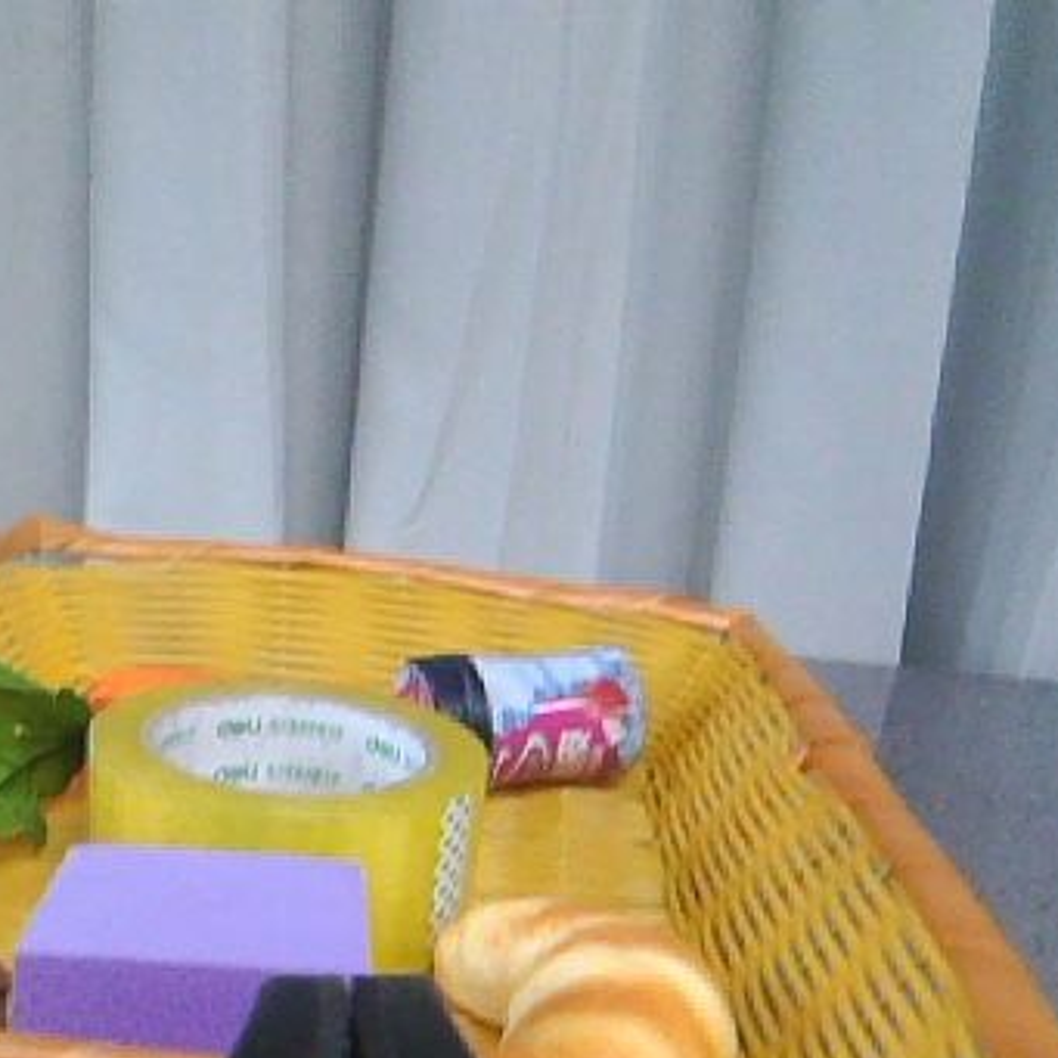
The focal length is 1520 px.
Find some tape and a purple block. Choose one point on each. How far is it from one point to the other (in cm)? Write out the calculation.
Tape: pixel (280, 767), depth ≈ 46.4 cm
Purple block: pixel (150, 944), depth ≈ 26.2 cm
Offset in the image plane ≈ 2.6 cm
Depth offset = 46.4 − 26.2 = 20.2 cm
Total distance = √(offset in the image plane² + depth offset²) = √(2.6² + 20.2²) = 20.4 cm
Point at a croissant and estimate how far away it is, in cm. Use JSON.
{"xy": [612, 1009], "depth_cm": 31.1}
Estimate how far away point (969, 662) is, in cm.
76.3
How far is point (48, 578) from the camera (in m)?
0.561
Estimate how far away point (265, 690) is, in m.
0.464
